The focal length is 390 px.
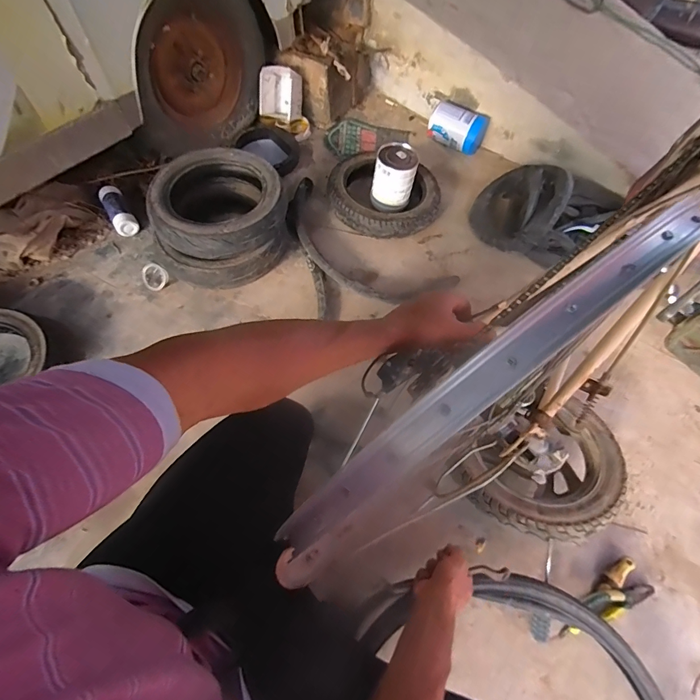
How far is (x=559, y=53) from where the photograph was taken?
5.314ft

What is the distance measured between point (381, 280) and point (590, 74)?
4.417 feet

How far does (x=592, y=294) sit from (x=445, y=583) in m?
0.493

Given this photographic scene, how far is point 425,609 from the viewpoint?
529 millimetres

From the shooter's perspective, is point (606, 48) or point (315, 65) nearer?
point (315, 65)

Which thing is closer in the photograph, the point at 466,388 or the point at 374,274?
the point at 466,388

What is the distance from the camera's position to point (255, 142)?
141.4cm

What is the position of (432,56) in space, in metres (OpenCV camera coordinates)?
(0.302, -1.080, 1.442)

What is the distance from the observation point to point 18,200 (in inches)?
42.77

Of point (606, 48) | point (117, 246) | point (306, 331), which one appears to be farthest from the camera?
point (606, 48)

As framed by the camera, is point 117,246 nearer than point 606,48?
Yes

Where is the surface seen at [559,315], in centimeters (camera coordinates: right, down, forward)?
(11.9, -1.9, 22.1)

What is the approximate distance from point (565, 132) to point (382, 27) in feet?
2.528

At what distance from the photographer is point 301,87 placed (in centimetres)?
140.5

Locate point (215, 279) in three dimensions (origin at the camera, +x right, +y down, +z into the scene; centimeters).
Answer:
(-36.3, -18.9, 105.5)

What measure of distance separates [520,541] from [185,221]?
3.582 feet

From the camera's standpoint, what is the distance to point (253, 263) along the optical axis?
1.086 metres

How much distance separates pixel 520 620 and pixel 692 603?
1.173ft

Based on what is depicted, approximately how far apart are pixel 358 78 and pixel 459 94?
388 mm

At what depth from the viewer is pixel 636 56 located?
1.647 metres

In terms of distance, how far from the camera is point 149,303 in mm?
1094

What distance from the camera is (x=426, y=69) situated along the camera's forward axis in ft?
4.854

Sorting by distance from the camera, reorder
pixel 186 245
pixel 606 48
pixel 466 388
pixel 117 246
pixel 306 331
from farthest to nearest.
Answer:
pixel 606 48
pixel 117 246
pixel 186 245
pixel 306 331
pixel 466 388
